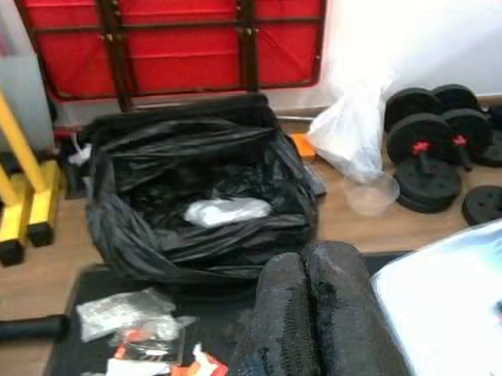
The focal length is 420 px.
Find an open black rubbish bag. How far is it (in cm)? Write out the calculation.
Pixel: (200, 207)
Opposite edges: (87, 212), (307, 181)
Span in the image = √((307 - 87)² + (212 - 181)²) = 222 px
Real span ≈ 50.3 cm
Depth = focal length × real span / span in the image = 420 × 50.3 / 222 = 95.2 cm
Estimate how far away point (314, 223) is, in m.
0.997
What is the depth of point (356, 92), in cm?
132.8
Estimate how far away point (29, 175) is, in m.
1.191
